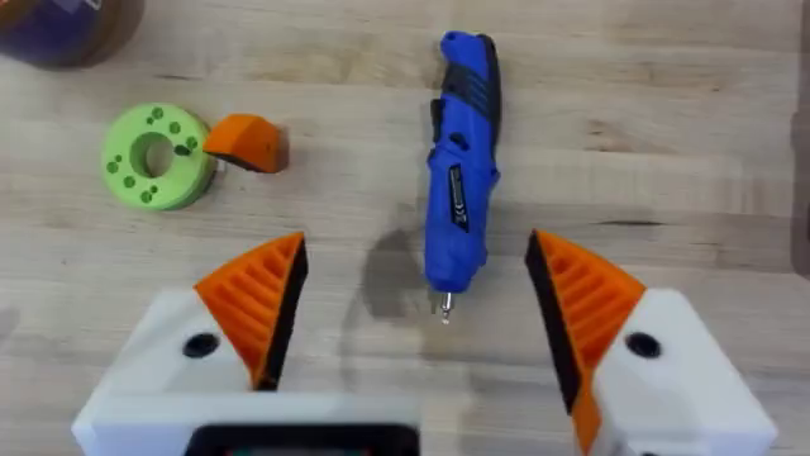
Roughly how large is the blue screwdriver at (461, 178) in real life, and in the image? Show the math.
Real size ≈ 20.2 cm
Opposite edges: (457, 293), (468, 33)
Apparent size = √((468 − 457)² + (293 − 33)²) = 260 px
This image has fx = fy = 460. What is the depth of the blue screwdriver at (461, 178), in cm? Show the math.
Distance = focal length × real size / apparent size = 460 × 20.2 / 260 = 35.7 cm
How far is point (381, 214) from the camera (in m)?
0.390
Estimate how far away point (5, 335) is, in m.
0.395
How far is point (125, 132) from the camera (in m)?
0.380
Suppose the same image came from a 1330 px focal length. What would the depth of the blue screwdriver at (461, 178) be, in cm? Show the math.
Distance = focal length × real size / apparent size = 1330 × 20.2 / 260 = 103.3 cm
